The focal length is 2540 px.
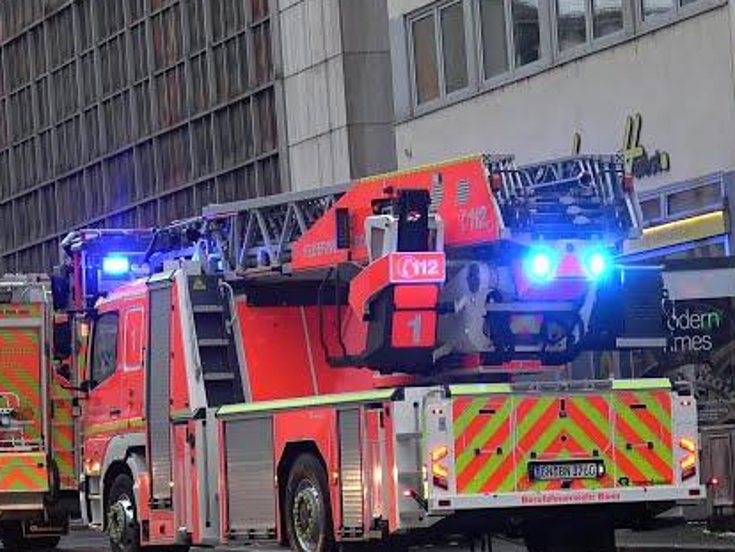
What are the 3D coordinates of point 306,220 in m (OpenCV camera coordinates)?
(-0.54, -0.49, 22.50)

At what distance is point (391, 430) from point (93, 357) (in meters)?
5.97

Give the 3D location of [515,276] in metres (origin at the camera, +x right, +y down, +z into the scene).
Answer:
(1.22, 0.00, 20.85)

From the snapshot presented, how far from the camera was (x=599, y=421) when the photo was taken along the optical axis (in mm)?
20320

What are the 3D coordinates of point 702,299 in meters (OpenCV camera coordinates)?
(3.65, 0.25, 27.77)

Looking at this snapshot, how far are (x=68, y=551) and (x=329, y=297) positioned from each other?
32.8ft

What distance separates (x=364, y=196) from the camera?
21.4 m

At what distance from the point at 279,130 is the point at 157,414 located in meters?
19.5

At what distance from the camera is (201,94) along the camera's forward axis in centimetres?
4554

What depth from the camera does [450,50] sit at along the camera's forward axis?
36.6 metres

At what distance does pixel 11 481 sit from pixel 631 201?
461 inches

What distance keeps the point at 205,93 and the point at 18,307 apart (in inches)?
564

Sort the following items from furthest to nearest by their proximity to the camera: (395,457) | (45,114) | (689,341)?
(45,114)
(689,341)
(395,457)

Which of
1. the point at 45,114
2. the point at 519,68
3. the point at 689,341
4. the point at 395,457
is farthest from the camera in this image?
the point at 45,114

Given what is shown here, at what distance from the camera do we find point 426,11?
37.4 metres

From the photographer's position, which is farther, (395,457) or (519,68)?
(519,68)

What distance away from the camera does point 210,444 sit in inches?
874

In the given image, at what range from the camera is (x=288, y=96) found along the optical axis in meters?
42.1

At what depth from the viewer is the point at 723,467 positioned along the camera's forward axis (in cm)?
2531

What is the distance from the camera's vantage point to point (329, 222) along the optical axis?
21.8m

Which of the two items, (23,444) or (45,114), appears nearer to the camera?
(23,444)

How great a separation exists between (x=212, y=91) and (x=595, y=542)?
81.1ft

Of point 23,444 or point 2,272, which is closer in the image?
point 23,444
